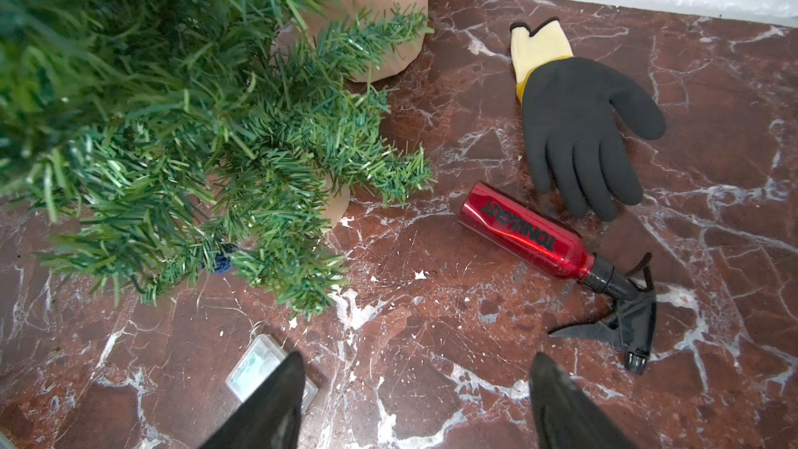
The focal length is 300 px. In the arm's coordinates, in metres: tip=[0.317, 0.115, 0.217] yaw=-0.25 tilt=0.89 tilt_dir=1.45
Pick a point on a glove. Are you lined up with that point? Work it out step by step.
Glove: pixel (567, 88)
Spot straight below the gripper: (451, 346)
Error right in the image ≈ 0.140 m
Error up in the image ≈ 0.241 m
Image right, in the arm's axes = (cos(yaw), sin(yaw)) = (cos(-0.25), sin(-0.25)) = (0.969, -0.247)
Image up, in the arm's axes = (-sin(yaw), cos(yaw)) = (0.247, 0.969)
Move = error right × image right + error up × image up = 0.140 × (0.969, -0.247) + 0.241 × (0.247, 0.969) = (0.195, 0.199) m
New position = tip + move = (0.317, 0.115) + (0.195, 0.199) = (0.512, 0.314) m
Distance to move = √(0.195² + 0.199²) = 0.279 m
Lined up (within 0.02 m)? 0.279 ≥ 0.02, so no
